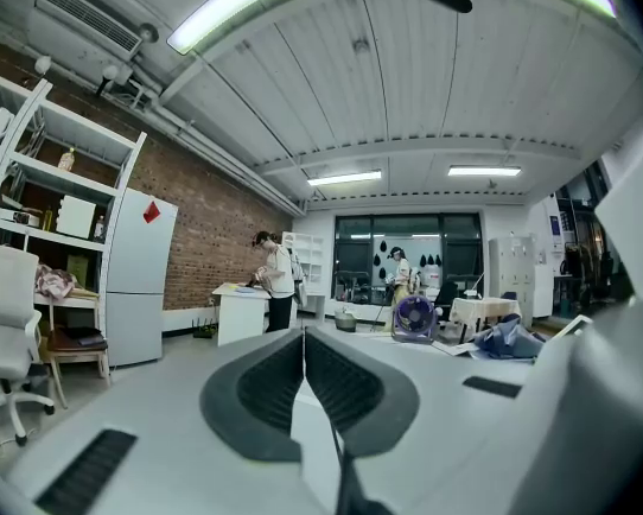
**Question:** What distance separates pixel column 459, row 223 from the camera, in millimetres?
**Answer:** It's roughly 3710 millimetres from the lens.

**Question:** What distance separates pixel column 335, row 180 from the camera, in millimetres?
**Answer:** It's roughly 2772 millimetres from the lens.

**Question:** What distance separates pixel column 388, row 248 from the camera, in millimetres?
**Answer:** It's roughly 4231 millimetres from the lens.

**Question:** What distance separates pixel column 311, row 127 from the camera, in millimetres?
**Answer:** It's roughly 2079 millimetres from the lens.

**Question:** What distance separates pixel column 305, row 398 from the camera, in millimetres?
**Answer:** It's roughly 300 millimetres from the lens.

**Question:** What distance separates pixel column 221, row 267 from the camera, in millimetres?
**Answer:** It's roughly 2626 millimetres from the lens.

